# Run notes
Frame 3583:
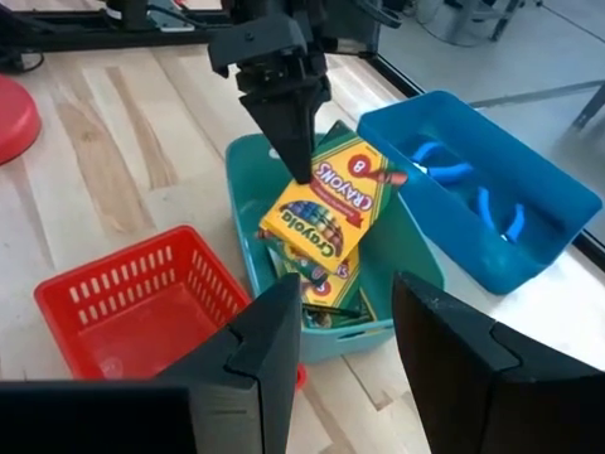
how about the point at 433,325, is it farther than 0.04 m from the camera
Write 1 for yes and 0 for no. 1
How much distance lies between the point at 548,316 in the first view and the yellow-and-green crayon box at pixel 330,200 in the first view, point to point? 0.280 m
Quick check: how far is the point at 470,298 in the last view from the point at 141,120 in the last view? 0.418 m
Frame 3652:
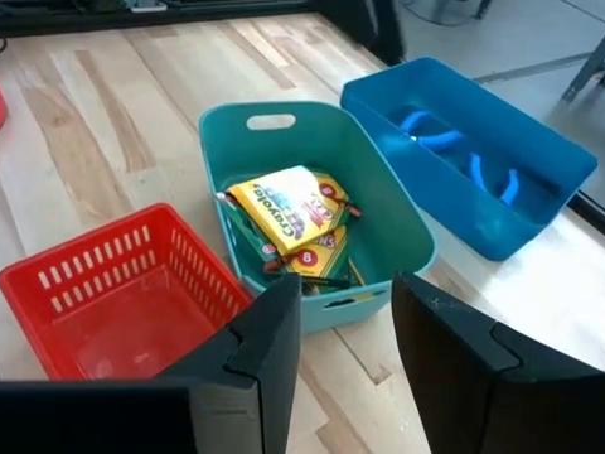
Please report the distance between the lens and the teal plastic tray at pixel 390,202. 0.353 m
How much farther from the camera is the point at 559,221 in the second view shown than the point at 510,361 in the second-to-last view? 0.409 m
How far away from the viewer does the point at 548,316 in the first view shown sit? 0.421 m
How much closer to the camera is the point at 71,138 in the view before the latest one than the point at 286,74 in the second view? 0.130 m
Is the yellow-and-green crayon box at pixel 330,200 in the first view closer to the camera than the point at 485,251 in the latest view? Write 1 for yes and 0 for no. 1
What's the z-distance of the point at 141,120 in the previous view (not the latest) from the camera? 0.488 m
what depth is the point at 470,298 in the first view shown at 0.419 m
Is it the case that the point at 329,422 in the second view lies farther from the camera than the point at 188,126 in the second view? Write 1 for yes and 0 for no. 0
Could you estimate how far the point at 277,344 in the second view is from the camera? 0.071 m
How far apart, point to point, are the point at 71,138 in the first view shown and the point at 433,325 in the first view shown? 0.467 m
